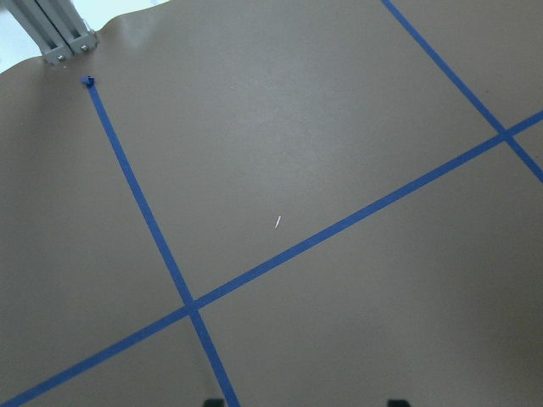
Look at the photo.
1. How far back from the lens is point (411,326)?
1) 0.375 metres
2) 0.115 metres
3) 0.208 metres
1) 0.375 metres
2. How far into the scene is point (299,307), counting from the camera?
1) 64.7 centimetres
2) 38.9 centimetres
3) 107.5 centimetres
2) 38.9 centimetres
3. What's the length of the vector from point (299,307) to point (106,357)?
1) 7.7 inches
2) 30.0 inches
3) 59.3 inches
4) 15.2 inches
1) 7.7 inches
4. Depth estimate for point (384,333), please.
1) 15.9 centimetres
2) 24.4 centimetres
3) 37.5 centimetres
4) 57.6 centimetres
3) 37.5 centimetres
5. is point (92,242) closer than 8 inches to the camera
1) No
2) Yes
1) No
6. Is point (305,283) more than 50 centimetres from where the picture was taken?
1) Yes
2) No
2) No
